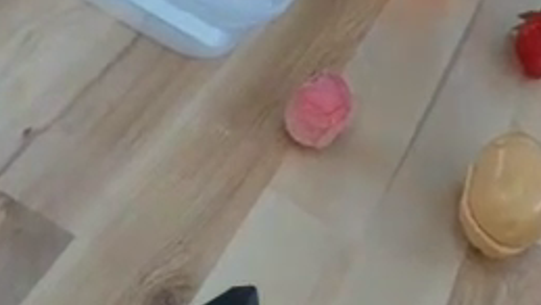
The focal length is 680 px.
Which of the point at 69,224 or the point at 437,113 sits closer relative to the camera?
the point at 69,224

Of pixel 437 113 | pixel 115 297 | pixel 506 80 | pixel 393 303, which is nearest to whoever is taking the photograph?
pixel 115 297

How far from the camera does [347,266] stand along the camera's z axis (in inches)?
10.37

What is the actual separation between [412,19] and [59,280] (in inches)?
8.80

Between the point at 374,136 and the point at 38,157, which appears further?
the point at 374,136

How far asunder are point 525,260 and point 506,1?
177 millimetres

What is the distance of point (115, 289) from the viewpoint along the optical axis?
0.757 feet

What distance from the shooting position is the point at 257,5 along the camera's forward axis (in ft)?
0.810

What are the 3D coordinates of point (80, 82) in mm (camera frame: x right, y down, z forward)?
(-70, -26, 269)

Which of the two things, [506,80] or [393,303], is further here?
[506,80]

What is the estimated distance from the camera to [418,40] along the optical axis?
0.350 metres

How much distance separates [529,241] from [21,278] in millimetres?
191

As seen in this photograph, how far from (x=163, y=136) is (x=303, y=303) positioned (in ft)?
0.273

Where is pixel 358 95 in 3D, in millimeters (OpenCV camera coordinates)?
(41, -27, 315)

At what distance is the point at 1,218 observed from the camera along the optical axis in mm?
232

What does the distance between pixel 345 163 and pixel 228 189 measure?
0.180 feet

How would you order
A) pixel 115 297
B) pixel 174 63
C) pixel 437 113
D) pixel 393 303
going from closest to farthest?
pixel 115 297 < pixel 393 303 < pixel 174 63 < pixel 437 113

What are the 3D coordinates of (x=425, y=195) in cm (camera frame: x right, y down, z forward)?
(6.9, 1.9, 29.6)

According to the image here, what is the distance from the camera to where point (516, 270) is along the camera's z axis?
0.952 feet

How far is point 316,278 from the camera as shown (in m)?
0.256

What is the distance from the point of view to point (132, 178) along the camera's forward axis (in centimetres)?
25.5

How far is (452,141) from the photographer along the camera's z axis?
1.047 feet

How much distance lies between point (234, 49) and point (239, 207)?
0.256ft
